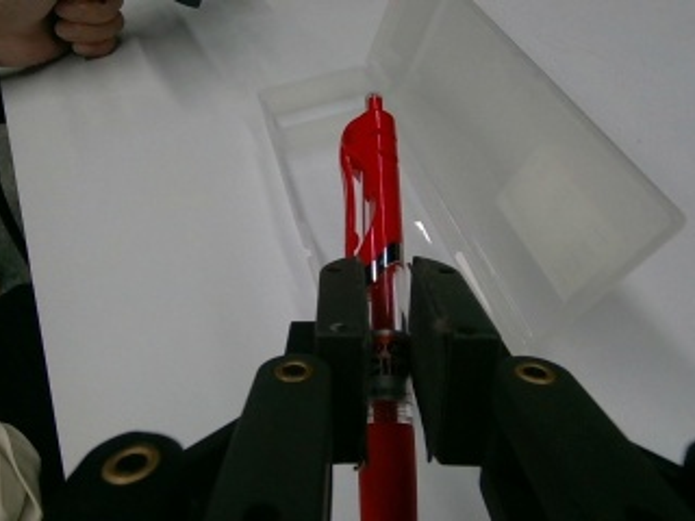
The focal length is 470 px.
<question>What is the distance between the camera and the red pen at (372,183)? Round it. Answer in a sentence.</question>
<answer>From the viewpoint of this photo, the red pen at (372,183) is 11 cm away.</answer>
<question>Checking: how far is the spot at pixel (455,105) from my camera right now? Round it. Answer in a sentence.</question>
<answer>Seen from the camera, the spot at pixel (455,105) lies at a depth of 23 cm.</answer>
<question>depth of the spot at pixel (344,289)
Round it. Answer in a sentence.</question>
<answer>The depth of the spot at pixel (344,289) is 9 cm.</answer>
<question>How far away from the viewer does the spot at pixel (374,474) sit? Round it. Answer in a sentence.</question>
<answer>The distance from the camera to the spot at pixel (374,474) is 8 cm.</answer>
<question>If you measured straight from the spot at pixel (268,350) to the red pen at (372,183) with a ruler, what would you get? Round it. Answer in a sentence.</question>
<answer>In the real scene, the spot at pixel (268,350) and the red pen at (372,183) are separated by 13 cm, point to point.</answer>
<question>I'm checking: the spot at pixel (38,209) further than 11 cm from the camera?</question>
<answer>yep</answer>
